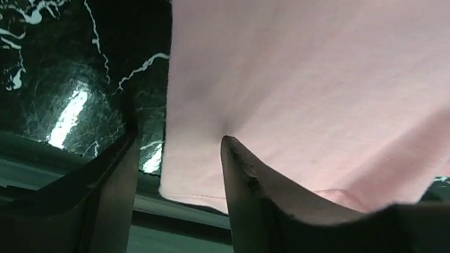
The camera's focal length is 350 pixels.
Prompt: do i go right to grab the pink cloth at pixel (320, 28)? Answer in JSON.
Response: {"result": true}

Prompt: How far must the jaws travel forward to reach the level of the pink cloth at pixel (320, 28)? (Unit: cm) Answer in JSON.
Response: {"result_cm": 1.9}

